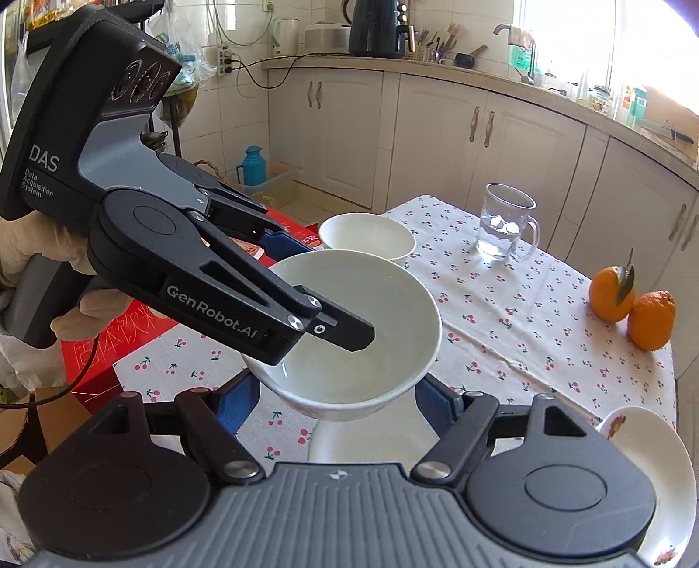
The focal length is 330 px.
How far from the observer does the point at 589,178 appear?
0.788m

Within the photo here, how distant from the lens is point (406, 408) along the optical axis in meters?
0.261

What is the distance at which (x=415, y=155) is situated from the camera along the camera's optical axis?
1.226 metres

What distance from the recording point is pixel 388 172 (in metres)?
1.365

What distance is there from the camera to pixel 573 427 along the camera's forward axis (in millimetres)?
63

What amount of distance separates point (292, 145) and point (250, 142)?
0.252 metres

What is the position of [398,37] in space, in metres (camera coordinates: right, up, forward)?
(0.252, 1.113, 1.031)

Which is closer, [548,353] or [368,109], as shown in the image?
[548,353]

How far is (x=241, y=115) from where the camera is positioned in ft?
4.992

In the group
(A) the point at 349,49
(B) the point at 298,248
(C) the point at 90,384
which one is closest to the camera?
(B) the point at 298,248

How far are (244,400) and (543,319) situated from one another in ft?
1.258

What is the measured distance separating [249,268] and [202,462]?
0.071 metres

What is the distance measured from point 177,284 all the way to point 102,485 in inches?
2.30

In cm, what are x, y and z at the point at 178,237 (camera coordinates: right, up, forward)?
(-5.2, 2.0, 9.5)

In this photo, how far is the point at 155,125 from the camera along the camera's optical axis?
1186 millimetres

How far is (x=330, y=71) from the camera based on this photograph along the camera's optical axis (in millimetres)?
1239

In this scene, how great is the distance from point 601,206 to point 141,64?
122.2 centimetres

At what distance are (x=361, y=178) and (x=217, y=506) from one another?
1.572 metres

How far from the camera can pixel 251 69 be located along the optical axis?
4.495 feet

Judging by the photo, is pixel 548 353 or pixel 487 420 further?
pixel 548 353

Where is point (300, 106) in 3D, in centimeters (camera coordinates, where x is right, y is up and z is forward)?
(-20.3, 100.7, 147.5)

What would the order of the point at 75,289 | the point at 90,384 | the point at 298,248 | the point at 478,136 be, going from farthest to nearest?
the point at 478,136 → the point at 90,384 → the point at 298,248 → the point at 75,289
